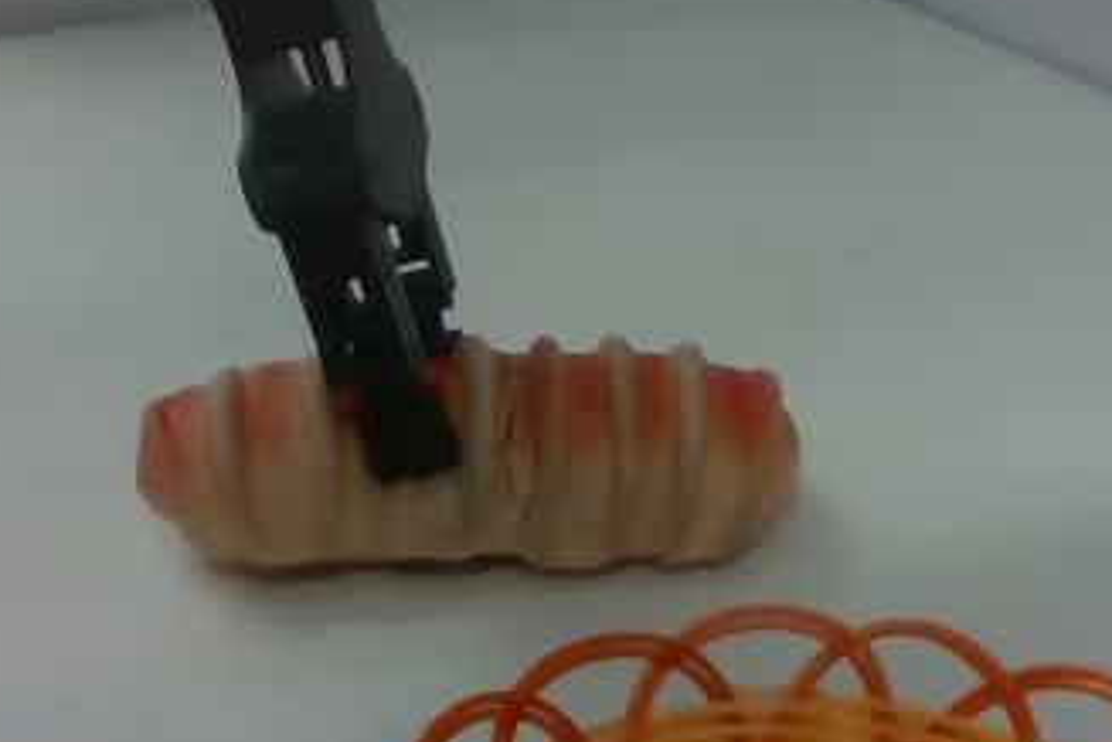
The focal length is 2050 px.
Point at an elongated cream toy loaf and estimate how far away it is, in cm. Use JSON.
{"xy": [617, 457], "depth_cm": 44.9}
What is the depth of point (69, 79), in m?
0.82
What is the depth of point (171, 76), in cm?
82.6
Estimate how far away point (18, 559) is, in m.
0.47
